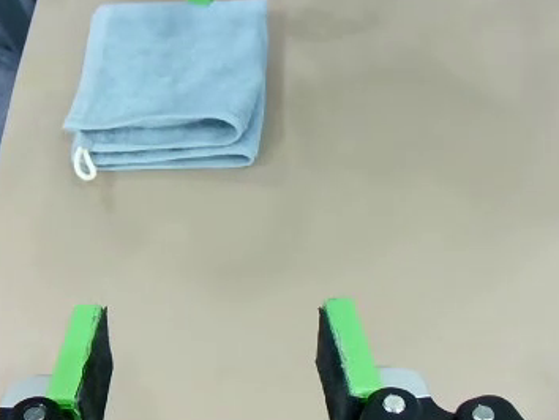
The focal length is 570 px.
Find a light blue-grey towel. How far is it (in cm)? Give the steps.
Pixel: (172, 82)
Edge pixels: (78, 91), (264, 84)
Apparent size = sqrt((264 - 78)**2 + (91 - 84)**2) = 186 px
Actual size ~ 17.7 cm
Depth = focal length * actual size / apparent size = 570 * 17.7 / 186 = 54.2 cm
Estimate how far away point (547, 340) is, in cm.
39.6
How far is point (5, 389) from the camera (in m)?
0.445
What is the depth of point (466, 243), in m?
0.439
